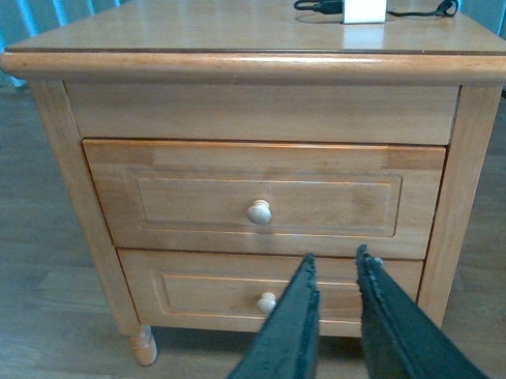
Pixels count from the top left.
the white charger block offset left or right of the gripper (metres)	right: 0.067
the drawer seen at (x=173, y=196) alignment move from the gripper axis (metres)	left: 0.142; down: 0.179
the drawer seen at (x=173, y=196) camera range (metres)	0.449
